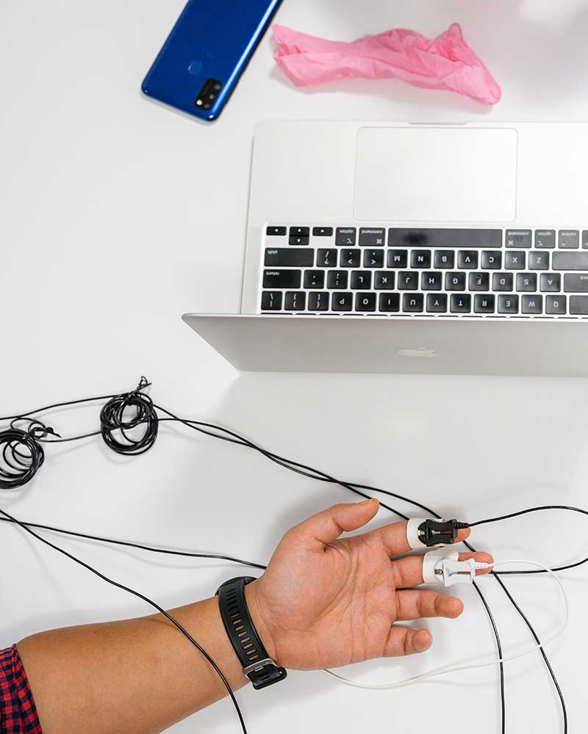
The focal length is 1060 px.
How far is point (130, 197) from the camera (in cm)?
101.7
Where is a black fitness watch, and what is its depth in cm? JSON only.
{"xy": [245, 635], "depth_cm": 89.4}
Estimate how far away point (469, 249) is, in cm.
89.6
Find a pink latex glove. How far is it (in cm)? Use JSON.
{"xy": [388, 60], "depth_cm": 99.6}
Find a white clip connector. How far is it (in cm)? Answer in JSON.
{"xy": [449, 568], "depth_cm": 88.8}
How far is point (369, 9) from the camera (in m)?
1.018
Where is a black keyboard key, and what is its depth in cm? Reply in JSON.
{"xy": [445, 238], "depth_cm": 90.2}
